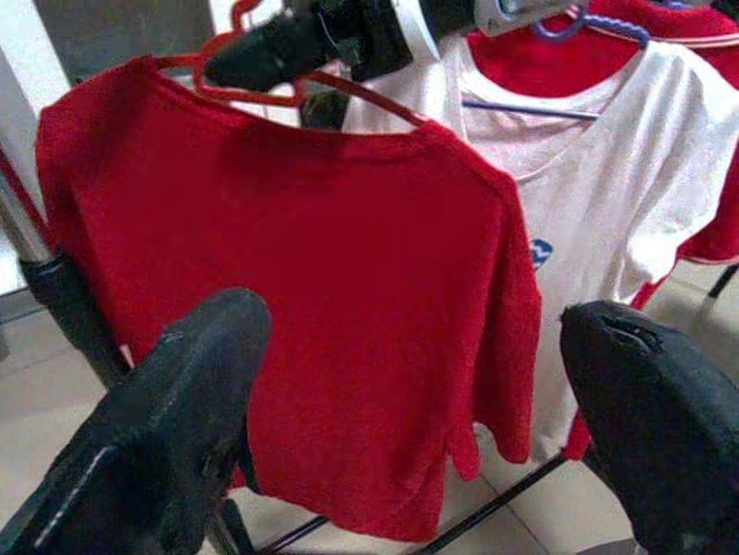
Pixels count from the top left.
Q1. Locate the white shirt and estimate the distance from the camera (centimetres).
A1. (576, 175), 48.7 centimetres

